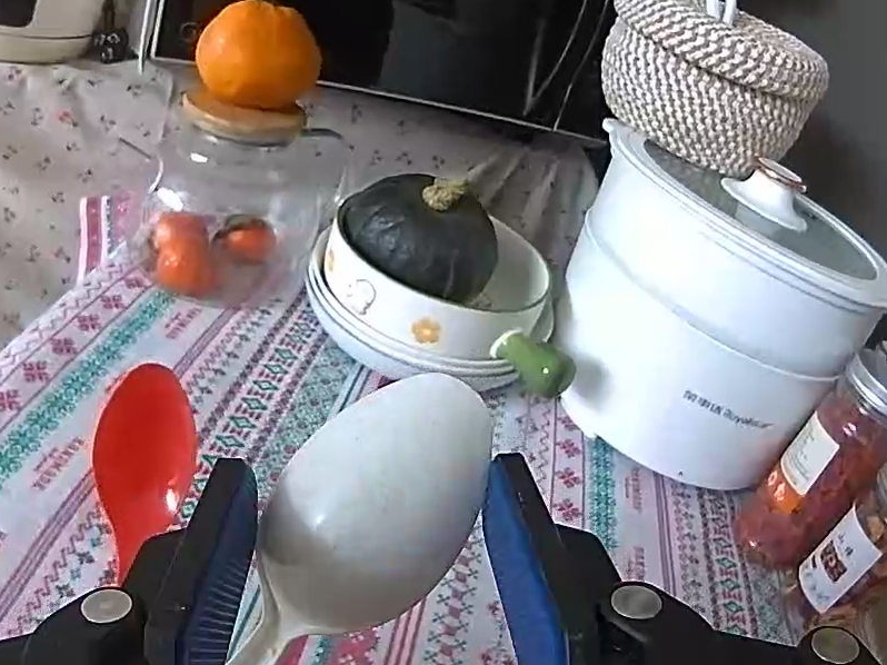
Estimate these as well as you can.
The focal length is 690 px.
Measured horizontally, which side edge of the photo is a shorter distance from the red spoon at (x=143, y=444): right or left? left
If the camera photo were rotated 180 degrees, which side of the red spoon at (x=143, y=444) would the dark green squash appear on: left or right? left
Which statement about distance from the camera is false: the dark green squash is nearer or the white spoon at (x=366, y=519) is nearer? the dark green squash is nearer
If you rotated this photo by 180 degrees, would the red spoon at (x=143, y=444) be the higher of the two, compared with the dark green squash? yes
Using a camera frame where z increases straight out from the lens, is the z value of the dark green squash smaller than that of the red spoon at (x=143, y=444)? no
